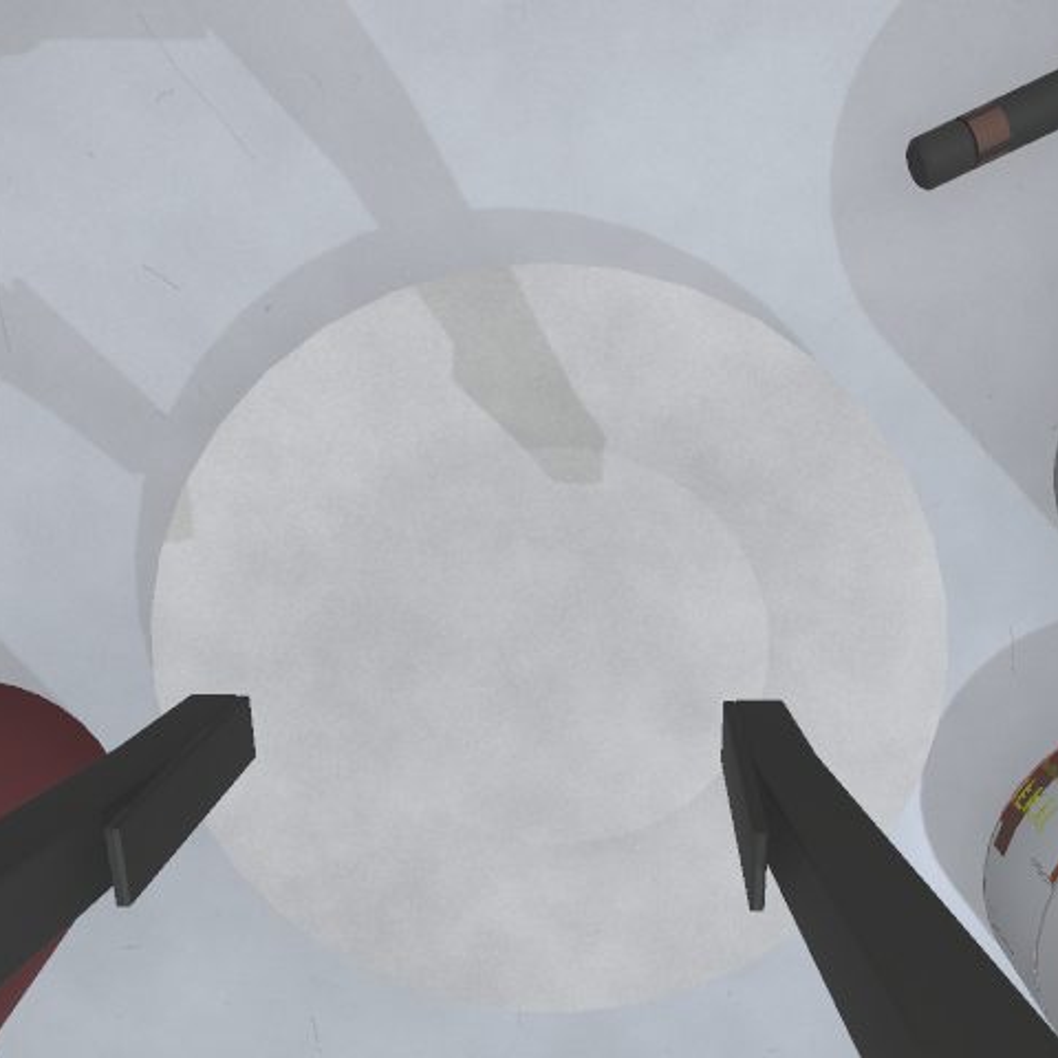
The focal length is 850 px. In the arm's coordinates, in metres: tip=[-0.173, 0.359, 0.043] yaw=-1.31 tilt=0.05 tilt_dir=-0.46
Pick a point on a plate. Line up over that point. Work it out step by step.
Plate: at (543, 627)
Going straight down, the gripper lands at: (518, 627)
Gap right in the picture ~ 0.005 m
Gap up in the picture ~ 0.000 m
Picture right, in the arm's axes = (cos(yaw), sin(yaw)) = (cos(-1.31), sin(-1.31)) = (0.258, -0.966)
Picture up, in the arm's axes = (-sin(yaw), cos(yaw)) = (0.966, 0.258)
Move = gap right * picture right + gap up * picture up = 0.005 * (0.258, -0.966) + 0.000 * (0.966, 0.258) = (0.001, -0.005) m
New position = tip + move = (-0.173, 0.359) + (0.001, -0.005) = (-0.172, 0.354) m
Distance to move = sqrt(0.001**2 + (-0.005)**2) = 0.005 m
Lined up before moving (within 0.02 m)? 0.005 < 0.02, so yes
